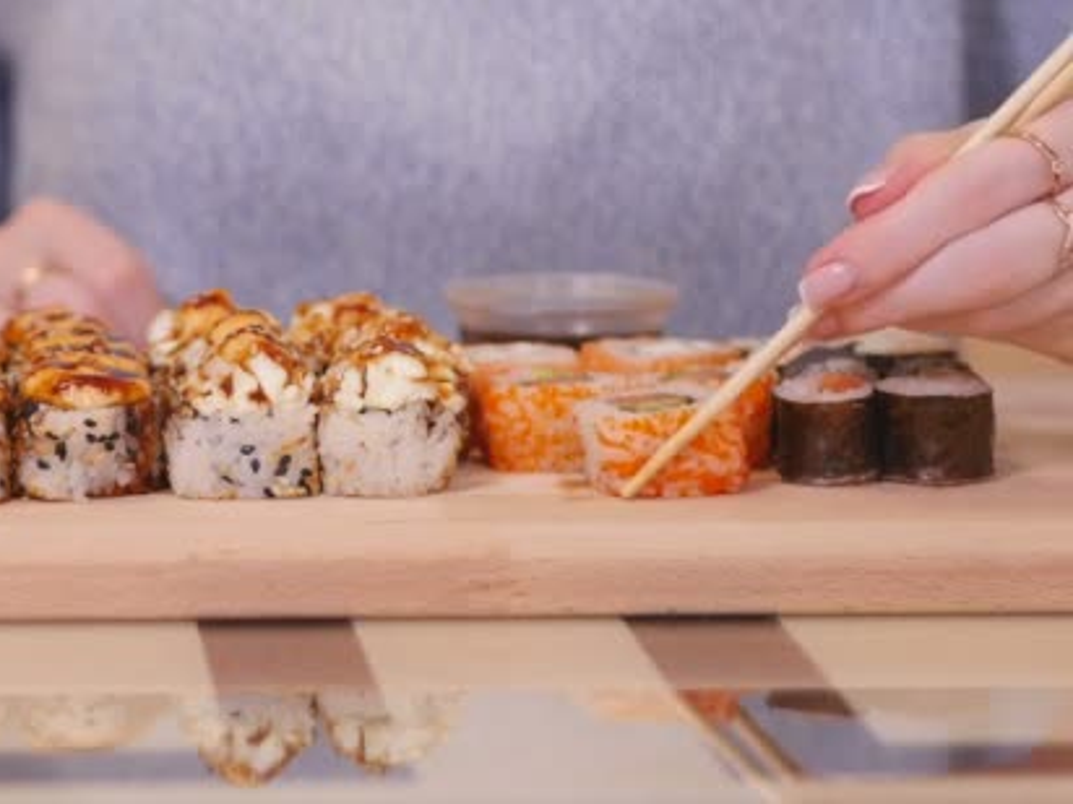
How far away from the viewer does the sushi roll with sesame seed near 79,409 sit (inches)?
roughly 36.7 inches
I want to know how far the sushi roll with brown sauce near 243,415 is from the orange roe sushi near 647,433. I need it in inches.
roughly 3.8 inches
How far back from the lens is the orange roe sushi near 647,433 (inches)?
roughly 36.7 inches
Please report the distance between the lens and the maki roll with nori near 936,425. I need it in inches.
roughly 37.1 inches
